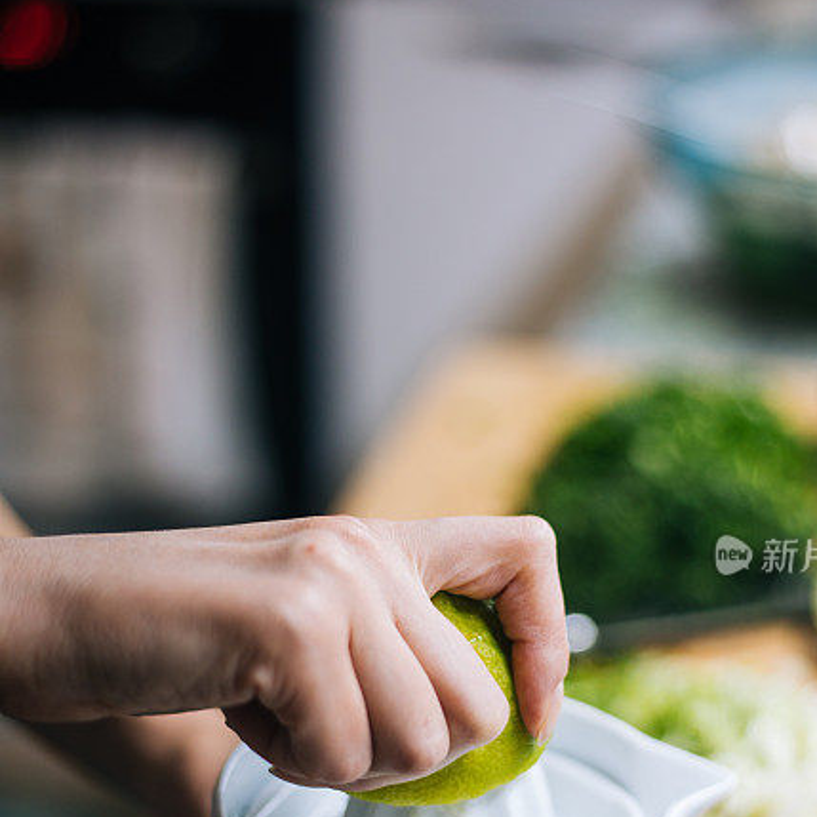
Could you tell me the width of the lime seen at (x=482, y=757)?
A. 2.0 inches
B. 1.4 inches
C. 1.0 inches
A
